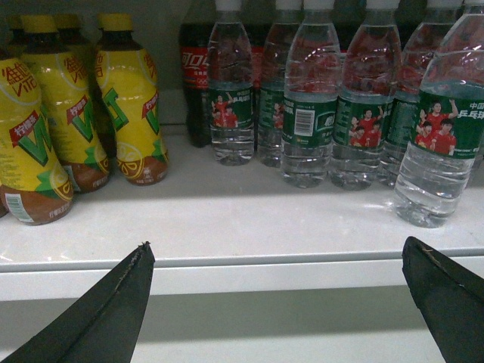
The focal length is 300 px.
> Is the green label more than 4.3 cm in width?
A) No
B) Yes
B) Yes
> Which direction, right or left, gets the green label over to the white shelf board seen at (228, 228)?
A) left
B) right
A) left
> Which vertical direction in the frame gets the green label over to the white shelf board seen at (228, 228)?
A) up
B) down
B) down
